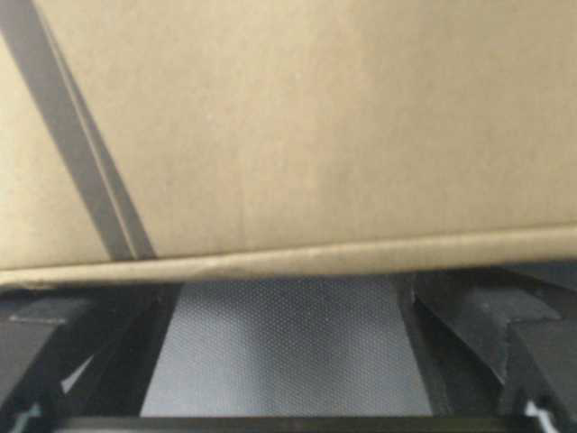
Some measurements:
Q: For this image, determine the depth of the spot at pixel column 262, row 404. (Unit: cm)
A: 18.7
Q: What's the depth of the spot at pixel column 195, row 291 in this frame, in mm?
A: 186
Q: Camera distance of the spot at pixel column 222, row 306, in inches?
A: 7.3
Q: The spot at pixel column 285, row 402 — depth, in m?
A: 0.187
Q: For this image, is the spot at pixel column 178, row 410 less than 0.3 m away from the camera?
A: Yes
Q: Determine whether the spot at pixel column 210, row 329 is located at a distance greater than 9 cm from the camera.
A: Yes
